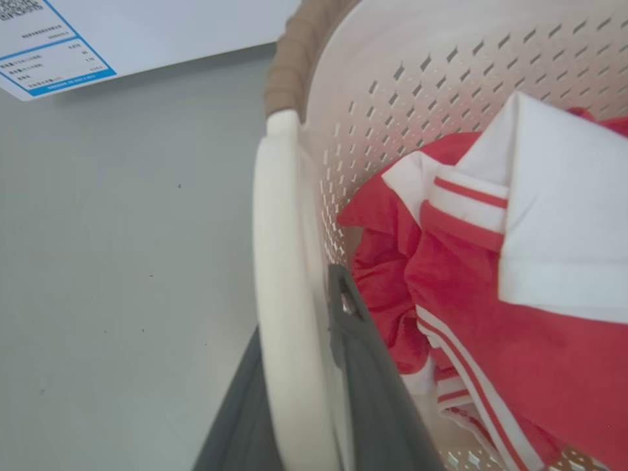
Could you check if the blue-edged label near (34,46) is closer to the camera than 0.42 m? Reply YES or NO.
YES
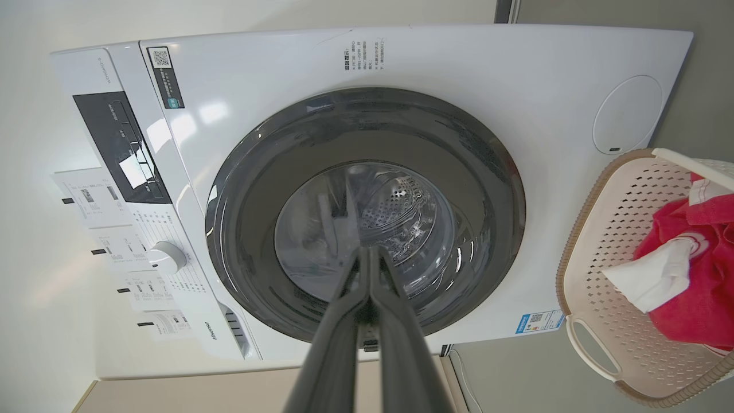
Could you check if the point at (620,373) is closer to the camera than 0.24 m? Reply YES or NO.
NO
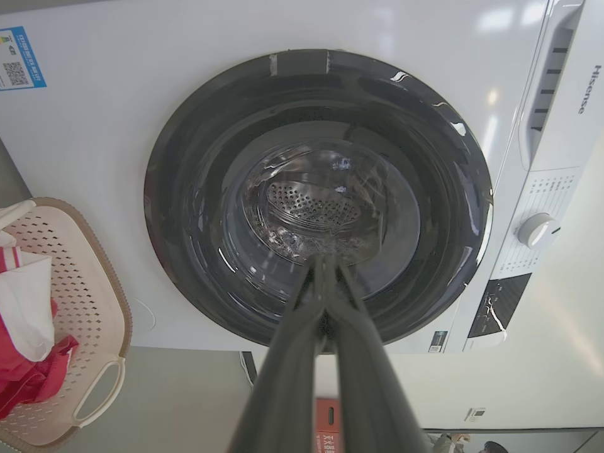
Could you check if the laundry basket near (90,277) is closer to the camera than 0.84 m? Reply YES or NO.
YES
